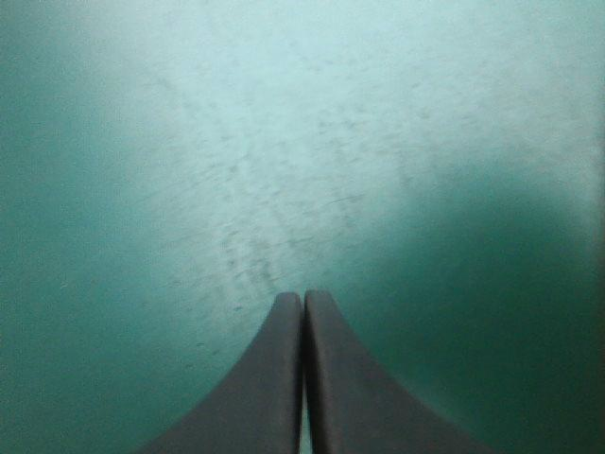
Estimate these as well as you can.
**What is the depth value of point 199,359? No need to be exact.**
0.29 m.

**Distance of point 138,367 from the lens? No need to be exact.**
0.28 m.

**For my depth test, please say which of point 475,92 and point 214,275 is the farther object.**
Point 475,92.

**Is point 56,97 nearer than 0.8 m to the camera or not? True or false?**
True.

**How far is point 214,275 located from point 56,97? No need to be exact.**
0.17 m.

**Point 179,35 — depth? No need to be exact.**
0.36 m.

